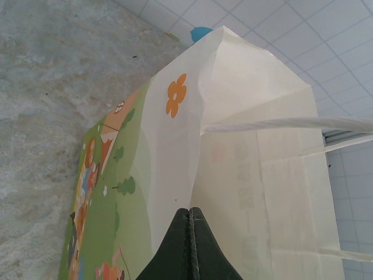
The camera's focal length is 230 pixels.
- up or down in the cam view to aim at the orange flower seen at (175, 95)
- Up
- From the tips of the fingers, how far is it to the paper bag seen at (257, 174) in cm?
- Around 13.4 centimetres
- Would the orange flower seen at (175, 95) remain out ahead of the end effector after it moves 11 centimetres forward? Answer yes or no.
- No
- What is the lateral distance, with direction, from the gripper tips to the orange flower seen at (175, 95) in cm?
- 0.7 centimetres left
